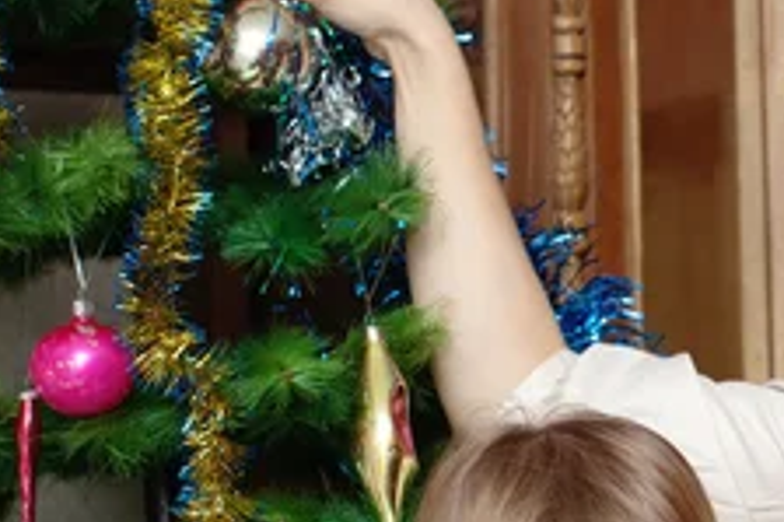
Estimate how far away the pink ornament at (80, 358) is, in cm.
175.3
